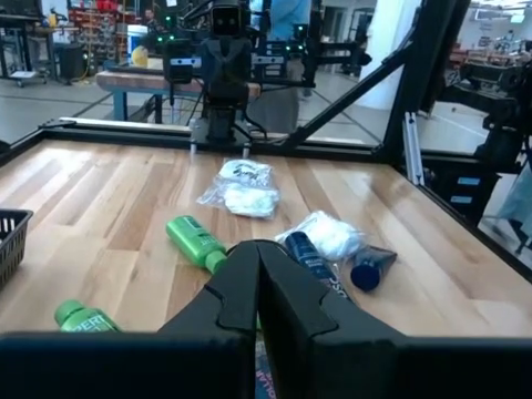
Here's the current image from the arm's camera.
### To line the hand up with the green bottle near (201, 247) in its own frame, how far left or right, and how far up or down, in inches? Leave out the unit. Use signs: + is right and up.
(-1.3, -4.7)

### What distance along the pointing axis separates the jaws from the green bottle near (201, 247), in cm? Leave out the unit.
24.7

